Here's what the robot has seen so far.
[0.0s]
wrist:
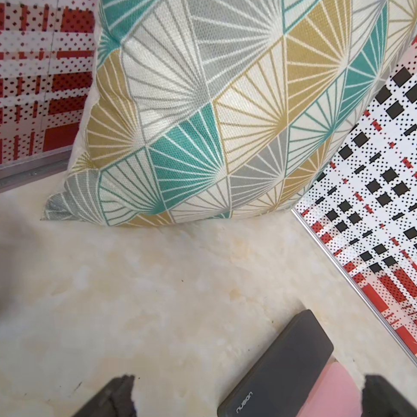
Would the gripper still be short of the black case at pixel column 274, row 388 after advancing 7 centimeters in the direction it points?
Yes.
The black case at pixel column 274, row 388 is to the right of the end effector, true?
Yes.
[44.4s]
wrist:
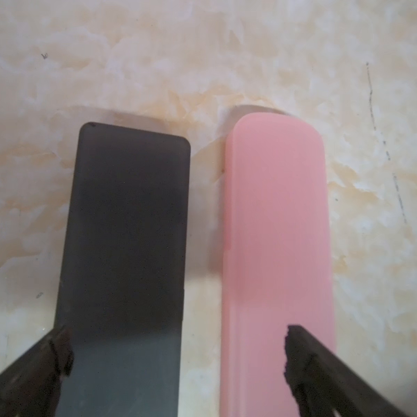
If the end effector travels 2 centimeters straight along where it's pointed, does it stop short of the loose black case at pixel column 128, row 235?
Yes.
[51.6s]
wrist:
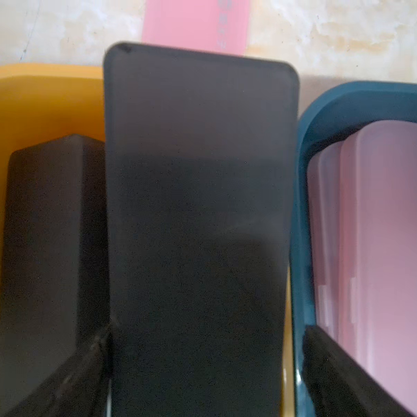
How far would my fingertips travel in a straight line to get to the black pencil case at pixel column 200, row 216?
I'd put it at 4.8 centimeters.
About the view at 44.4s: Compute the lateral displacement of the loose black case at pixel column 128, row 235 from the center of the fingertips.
For the loose black case at pixel column 128, row 235: 2.7 centimeters left.
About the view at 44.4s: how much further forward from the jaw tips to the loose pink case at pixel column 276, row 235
Roughly 7.2 centimeters.
